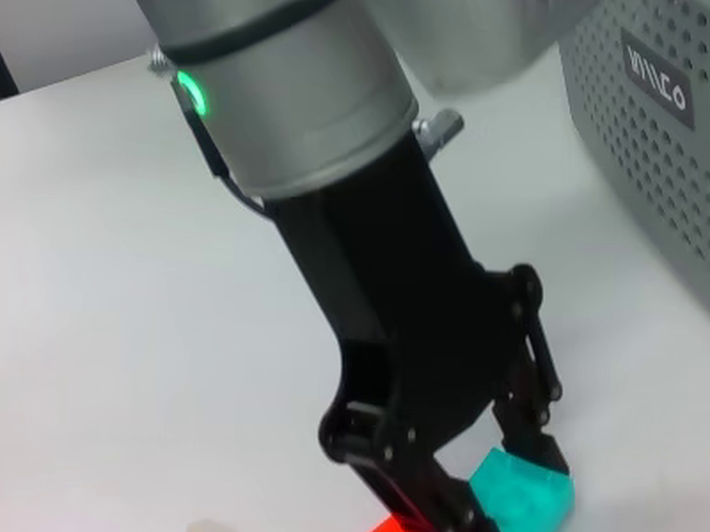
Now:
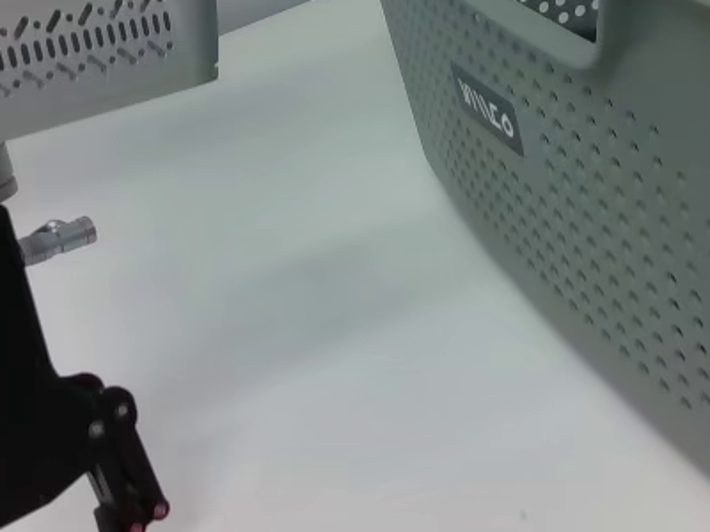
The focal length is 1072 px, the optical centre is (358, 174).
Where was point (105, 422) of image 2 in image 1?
moved
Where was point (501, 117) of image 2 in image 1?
[673, 89]
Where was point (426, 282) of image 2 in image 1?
[570, 246]
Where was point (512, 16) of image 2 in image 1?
out of view
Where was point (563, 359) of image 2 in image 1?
[709, 334]
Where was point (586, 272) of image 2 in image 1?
out of view
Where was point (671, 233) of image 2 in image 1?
out of view
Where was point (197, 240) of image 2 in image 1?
hidden
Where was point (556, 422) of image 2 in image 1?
[700, 397]
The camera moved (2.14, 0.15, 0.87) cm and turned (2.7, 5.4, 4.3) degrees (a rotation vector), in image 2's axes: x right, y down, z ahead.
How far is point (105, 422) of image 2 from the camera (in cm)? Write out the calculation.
Match in image 1: it moved, so can't triangulate
Estimated depth ≈ 31.2 cm
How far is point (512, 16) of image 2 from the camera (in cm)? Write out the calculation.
Match in image 1: out of view, so can't triangulate
Estimated depth ≈ 32.0 cm
